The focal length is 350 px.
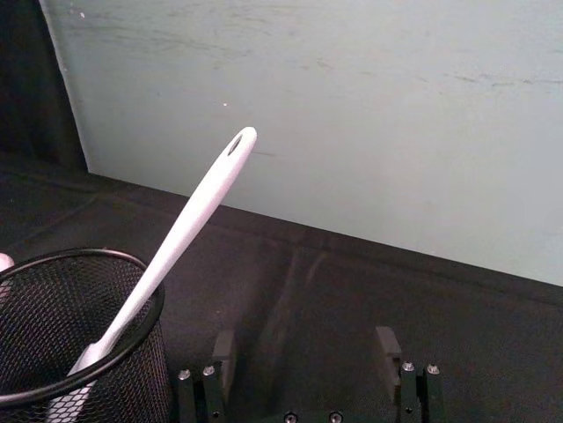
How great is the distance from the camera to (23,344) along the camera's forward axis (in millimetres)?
180

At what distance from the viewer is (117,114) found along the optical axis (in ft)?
2.623

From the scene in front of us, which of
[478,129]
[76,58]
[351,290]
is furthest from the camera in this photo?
[76,58]

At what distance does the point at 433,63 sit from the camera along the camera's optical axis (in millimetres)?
544

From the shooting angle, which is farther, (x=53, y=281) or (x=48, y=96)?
(x=48, y=96)

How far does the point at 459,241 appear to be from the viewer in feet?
2.203

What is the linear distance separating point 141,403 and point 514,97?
2.039 ft

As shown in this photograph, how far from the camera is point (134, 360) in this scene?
149 millimetres

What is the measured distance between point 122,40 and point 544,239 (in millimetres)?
899

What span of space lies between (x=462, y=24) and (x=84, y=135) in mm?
845

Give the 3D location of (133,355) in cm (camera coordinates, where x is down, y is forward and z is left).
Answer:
(6.1, 14.7, 6.3)

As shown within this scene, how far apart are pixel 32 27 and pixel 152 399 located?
2.767ft

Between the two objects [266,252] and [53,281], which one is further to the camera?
[266,252]

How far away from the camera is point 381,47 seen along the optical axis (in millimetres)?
557

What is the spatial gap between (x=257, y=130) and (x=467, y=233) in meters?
0.455

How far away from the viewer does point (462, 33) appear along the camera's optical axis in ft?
1.682

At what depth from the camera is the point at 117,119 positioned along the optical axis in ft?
2.646

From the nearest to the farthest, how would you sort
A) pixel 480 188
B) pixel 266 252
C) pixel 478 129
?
pixel 266 252, pixel 478 129, pixel 480 188

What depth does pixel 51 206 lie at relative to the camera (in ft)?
1.341

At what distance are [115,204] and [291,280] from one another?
239mm

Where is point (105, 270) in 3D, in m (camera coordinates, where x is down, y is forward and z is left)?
(0.033, 0.194, 0.099)

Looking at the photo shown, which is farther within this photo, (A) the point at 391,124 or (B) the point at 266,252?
(A) the point at 391,124

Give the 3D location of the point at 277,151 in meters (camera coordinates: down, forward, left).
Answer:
(-0.124, 0.708, 0.007)
